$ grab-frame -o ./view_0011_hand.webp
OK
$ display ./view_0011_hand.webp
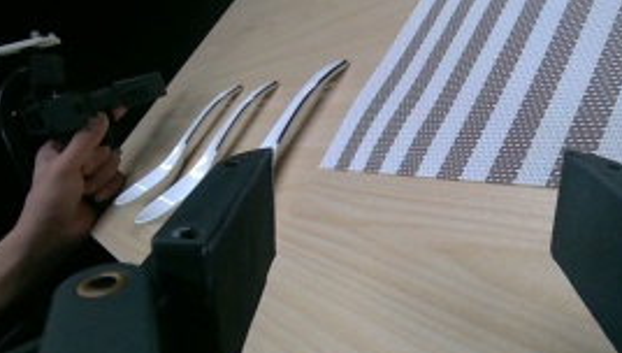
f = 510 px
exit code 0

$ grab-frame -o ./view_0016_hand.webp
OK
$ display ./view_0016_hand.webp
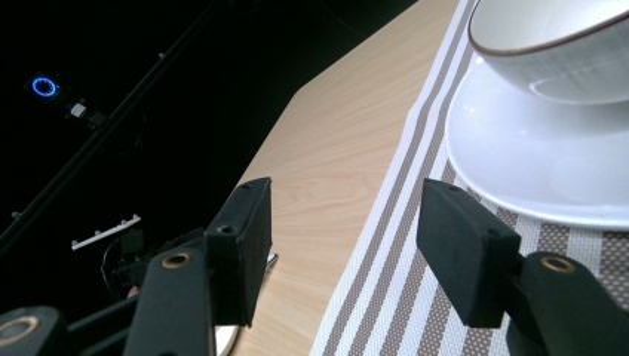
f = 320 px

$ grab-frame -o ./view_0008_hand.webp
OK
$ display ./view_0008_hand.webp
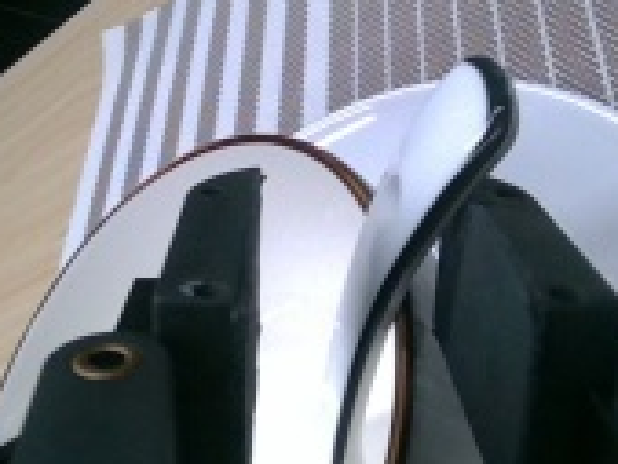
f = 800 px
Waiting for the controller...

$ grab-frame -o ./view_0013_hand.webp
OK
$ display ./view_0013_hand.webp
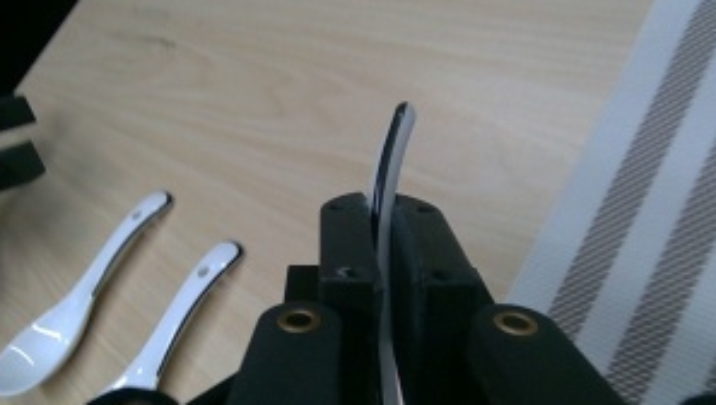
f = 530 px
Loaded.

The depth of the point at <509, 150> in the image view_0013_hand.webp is 8 inches.
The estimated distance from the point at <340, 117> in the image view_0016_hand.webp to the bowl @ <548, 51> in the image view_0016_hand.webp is 14 inches.
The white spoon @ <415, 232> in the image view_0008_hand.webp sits 3 inches from the camera.
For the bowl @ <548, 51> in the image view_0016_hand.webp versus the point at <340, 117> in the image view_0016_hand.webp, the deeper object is the point at <340, 117> in the image view_0016_hand.webp.
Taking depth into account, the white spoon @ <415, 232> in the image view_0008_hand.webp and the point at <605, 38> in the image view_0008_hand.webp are 6 inches apart.
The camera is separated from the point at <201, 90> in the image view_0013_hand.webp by 13 inches.
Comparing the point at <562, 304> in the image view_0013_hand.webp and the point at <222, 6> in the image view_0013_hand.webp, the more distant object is the point at <222, 6> in the image view_0013_hand.webp.
